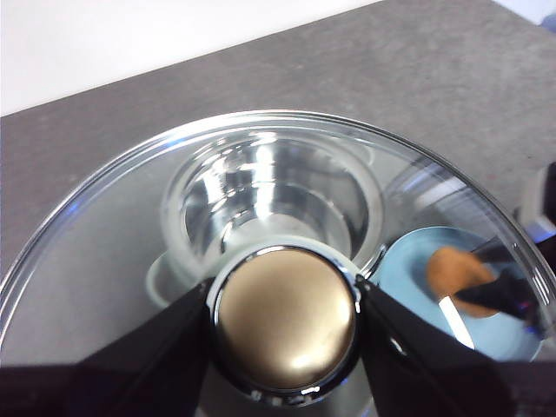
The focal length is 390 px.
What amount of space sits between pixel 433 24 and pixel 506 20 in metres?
0.182

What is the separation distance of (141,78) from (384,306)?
77.0 centimetres

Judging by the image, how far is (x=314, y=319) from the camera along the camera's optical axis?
0.334ft

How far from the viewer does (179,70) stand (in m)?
0.775

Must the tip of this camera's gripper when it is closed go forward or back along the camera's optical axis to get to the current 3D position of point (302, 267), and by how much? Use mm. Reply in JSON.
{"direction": "back", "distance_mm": 25}

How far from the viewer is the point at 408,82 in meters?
0.771

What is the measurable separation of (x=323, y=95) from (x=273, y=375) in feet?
2.286

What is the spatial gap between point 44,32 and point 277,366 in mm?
719

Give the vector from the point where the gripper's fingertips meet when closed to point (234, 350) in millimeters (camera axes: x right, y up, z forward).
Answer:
(-13, -9, -33)

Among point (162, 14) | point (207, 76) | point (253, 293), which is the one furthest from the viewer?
point (207, 76)

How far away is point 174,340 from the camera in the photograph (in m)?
0.089

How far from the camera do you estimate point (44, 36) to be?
2.055 ft

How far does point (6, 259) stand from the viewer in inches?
20.68

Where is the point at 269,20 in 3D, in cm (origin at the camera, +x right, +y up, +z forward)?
(-3.2, 40.1, 84.2)

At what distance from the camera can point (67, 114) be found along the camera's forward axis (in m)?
0.694

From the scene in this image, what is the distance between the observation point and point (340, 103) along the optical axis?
728 mm

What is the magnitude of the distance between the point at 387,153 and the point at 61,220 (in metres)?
0.141

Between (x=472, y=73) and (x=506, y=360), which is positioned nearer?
(x=506, y=360)

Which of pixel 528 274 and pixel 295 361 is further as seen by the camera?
pixel 528 274

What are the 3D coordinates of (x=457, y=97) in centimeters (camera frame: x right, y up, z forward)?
(32.5, 21.0, 74.6)

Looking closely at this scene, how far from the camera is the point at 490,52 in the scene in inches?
33.00

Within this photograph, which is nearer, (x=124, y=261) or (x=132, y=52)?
(x=124, y=261)

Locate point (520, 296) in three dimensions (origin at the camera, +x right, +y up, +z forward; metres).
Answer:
(0.091, -0.034, 0.153)

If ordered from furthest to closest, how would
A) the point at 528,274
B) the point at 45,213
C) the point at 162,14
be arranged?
the point at 162,14 > the point at 45,213 > the point at 528,274

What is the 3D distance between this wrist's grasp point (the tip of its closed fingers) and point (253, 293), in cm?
3.0

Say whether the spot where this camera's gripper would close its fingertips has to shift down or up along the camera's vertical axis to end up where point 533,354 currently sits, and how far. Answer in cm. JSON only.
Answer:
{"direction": "down", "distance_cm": 13.7}

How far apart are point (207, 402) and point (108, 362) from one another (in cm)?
4.5
